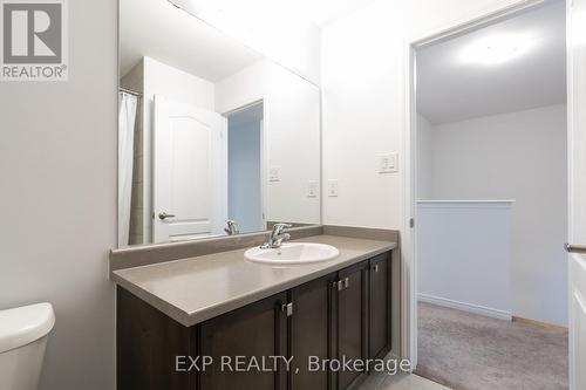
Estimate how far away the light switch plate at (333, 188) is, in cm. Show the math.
Edge pixels: (332, 179), (332, 197)
Physical span ≈ 13.4 cm
Span in the image = 197 − 179 = 18 px
Focal length ≈ 270 px
Distance from the camera = focal length × physical span / span in the image = 270 × 13.4 / 18 = 201.0 cm
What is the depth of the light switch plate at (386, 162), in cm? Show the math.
Edge pixels: (377, 162), (398, 162)
Physical span ≈ 13.6 cm
Span in the image = 398 − 377 = 21 px
Distance from the camera = focal length × physical span / span in the image = 270 × 13.6 / 21 = 174.9 cm
